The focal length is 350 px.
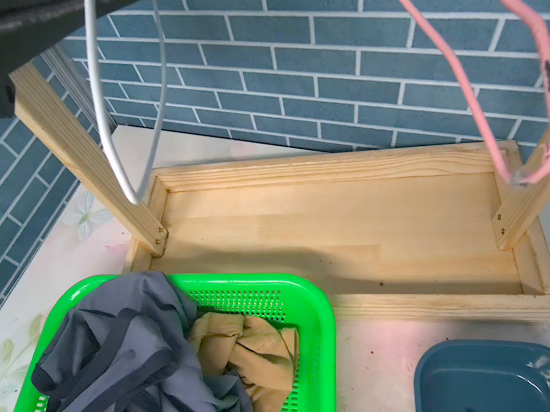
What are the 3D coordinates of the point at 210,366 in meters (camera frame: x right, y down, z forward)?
(-0.080, 0.187, 0.410)

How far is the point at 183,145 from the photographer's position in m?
0.73

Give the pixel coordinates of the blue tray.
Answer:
(422, 394)

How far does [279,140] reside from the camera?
70.0 centimetres

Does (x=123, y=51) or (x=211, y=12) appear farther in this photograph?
(x=123, y=51)

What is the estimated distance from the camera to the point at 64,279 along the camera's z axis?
59.8 centimetres

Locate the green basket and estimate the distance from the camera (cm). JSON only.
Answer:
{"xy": [330, 367], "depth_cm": 35.4}

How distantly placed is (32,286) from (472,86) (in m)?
0.76

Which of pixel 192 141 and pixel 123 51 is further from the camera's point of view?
pixel 192 141

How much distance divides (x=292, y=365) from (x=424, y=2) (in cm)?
44.4

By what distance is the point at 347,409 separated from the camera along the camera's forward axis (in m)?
0.41

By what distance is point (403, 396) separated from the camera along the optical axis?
413 mm

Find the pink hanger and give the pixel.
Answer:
[455, 72]

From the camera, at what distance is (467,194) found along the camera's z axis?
552 millimetres

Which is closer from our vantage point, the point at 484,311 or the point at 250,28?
the point at 484,311

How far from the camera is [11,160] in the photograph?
2.097 feet

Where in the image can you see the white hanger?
[99,125]

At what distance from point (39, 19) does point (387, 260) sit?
0.47 m

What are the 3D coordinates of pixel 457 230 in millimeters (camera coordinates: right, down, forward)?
(263, 37, 523)

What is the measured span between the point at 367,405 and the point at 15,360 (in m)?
0.55

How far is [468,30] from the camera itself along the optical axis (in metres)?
0.47
